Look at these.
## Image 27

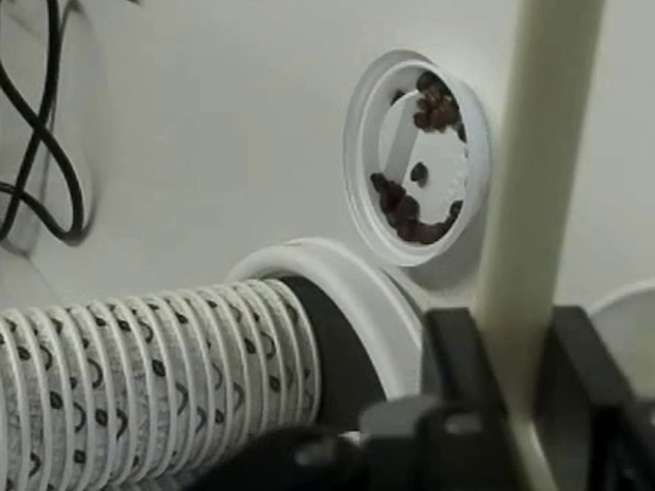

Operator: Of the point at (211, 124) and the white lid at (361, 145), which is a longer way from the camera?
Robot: point at (211, 124)
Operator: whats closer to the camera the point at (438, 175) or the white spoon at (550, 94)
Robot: white spoon at (550, 94)
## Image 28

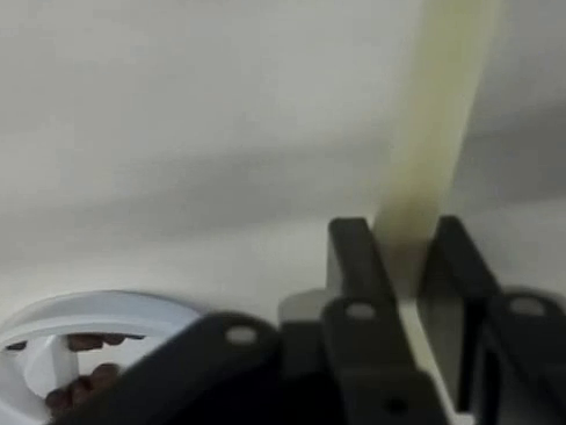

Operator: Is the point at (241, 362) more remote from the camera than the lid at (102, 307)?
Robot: no
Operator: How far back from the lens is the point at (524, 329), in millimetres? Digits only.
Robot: 123
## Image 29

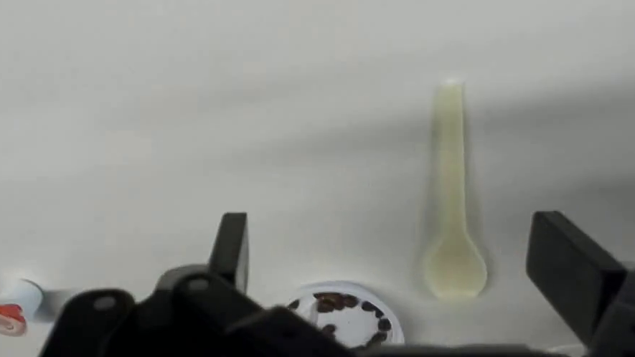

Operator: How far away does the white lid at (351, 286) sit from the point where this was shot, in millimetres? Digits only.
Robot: 355
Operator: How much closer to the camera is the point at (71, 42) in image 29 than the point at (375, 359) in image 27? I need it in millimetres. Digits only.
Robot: 198
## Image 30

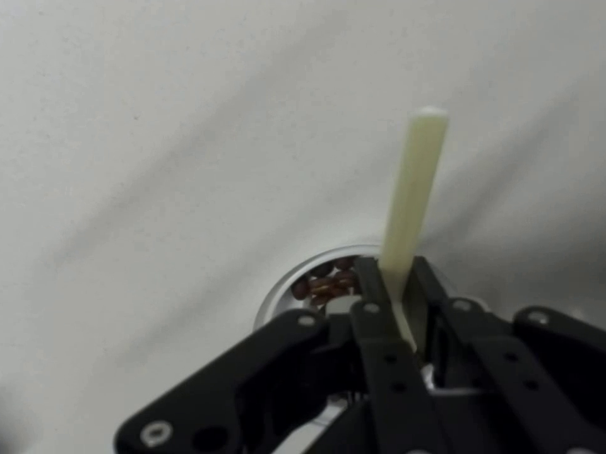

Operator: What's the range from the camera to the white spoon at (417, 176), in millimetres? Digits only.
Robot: 143
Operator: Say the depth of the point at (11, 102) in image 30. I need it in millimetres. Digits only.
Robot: 177
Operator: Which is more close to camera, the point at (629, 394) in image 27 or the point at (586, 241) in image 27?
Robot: point at (629, 394) in image 27
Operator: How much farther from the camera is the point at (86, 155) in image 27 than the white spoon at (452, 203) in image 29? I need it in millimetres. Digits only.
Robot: 586
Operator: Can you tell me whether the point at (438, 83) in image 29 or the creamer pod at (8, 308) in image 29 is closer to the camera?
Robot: point at (438, 83) in image 29
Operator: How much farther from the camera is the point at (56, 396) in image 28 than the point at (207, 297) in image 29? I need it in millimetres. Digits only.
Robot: 186
